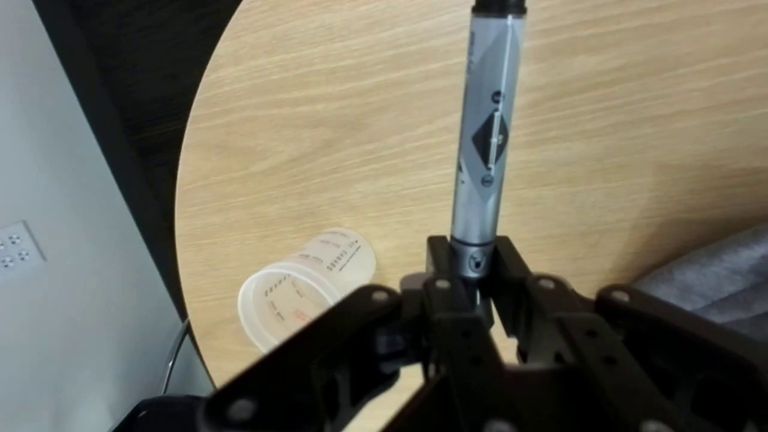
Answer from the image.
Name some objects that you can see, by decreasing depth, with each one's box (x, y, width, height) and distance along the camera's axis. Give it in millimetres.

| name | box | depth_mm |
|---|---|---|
| white power outlet | [0, 221, 46, 61] | 1070 |
| clear plastic cup | [238, 228, 138, 125] | 392 |
| gray cloth | [634, 224, 134, 118] | 302 |

